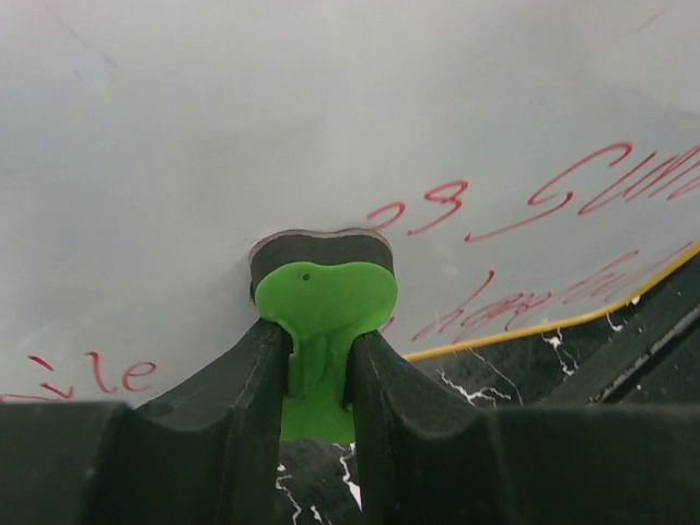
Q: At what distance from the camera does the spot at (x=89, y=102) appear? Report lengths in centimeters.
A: Around 8.2 cm
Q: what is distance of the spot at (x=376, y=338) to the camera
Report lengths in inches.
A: Around 4.7 in
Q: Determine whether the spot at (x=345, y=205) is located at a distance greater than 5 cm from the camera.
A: Yep
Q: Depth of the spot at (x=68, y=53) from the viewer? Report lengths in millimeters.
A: Around 75 mm
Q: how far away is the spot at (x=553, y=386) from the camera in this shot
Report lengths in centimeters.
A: Around 26.4 cm
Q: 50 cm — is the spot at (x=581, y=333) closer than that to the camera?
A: Yep
